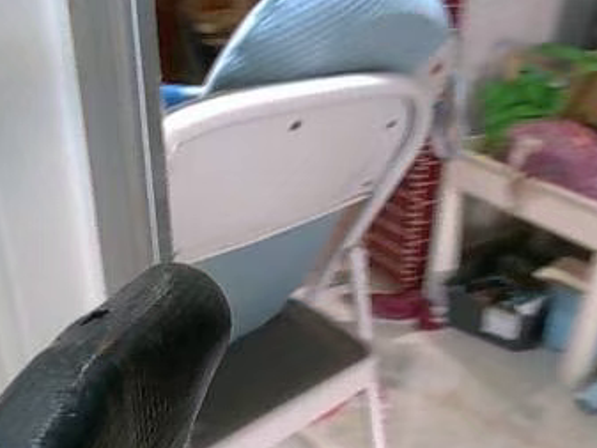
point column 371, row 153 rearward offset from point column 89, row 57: 14 inches
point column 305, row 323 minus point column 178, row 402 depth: 32 inches
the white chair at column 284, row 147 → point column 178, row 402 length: 21 inches
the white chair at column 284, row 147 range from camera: 24 inches
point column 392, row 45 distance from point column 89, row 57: 14 inches
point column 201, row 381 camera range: 4 inches
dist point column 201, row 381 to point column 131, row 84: 13 inches
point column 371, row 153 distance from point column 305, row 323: 11 inches
